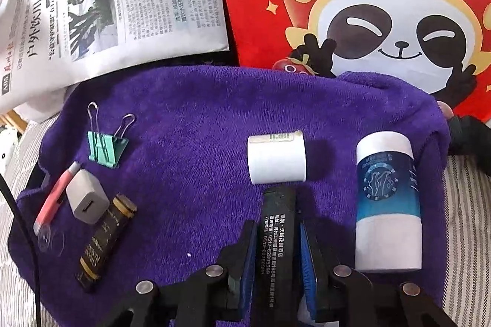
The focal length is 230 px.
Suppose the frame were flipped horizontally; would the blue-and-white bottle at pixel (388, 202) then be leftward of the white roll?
Yes
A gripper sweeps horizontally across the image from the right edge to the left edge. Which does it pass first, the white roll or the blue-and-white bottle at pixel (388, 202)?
The blue-and-white bottle
